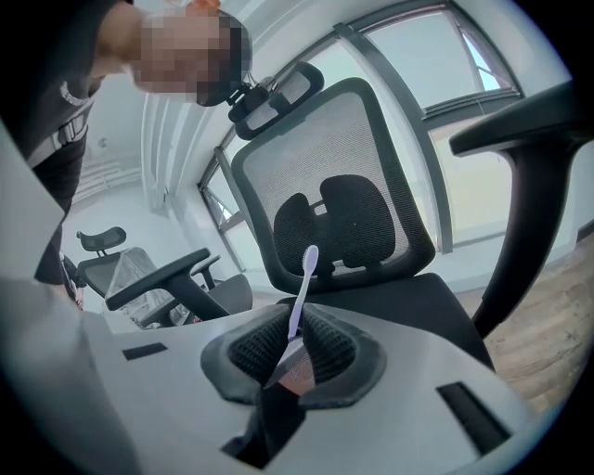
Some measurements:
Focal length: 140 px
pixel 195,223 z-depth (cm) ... 190
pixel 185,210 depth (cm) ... 199
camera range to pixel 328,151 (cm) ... 32
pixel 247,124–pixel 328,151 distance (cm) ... 35
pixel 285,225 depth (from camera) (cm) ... 40
